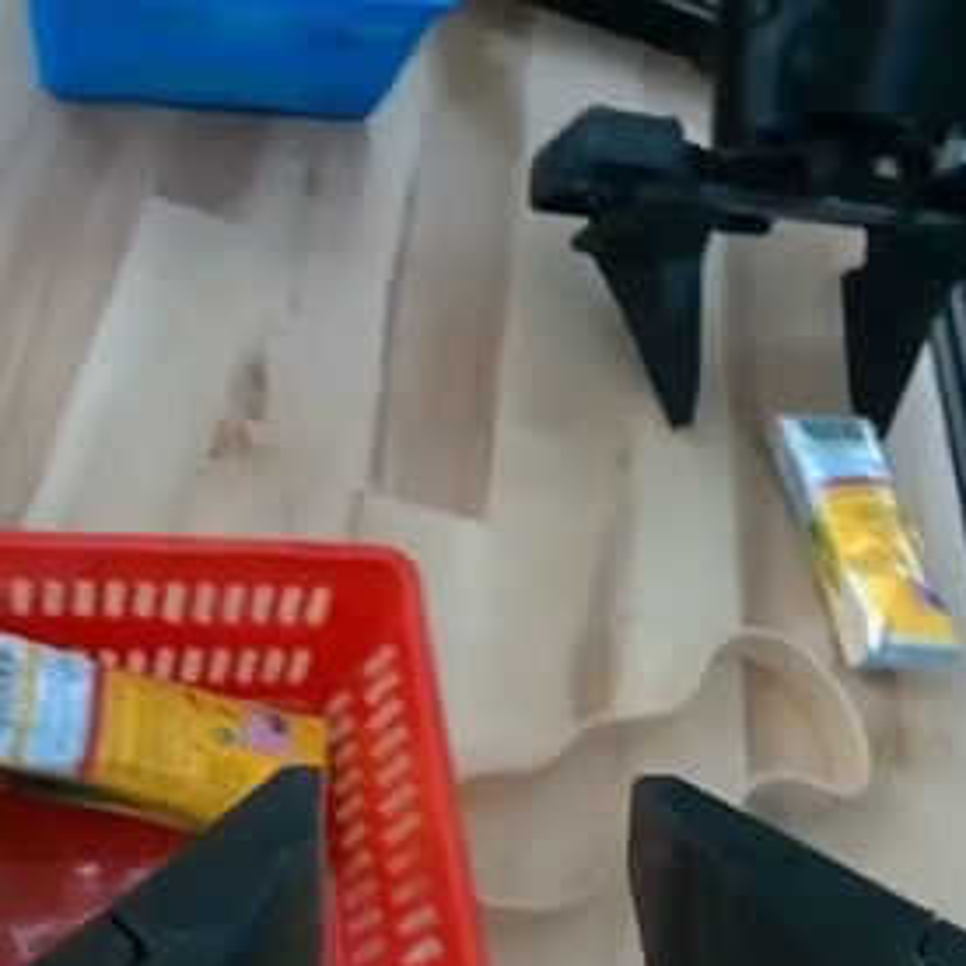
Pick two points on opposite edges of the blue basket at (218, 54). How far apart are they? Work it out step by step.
Physical span ≈ 13.1 cm
Edge pixels: (40, 59), (407, 59)
Apparent span = 407 - 40 = 367 px
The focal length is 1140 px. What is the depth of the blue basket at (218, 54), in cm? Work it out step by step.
Distance = focal length · physical span / apparent span = 1140 · 13.1 / 367 = 40.7 cm
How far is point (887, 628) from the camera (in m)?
0.353
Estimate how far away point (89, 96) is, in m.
0.405
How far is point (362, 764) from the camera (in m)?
0.277
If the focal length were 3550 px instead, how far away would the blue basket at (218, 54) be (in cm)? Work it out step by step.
Distance = focal length · physical span / apparent span = 3550 · 13.1 / 367 = 126.7 cm
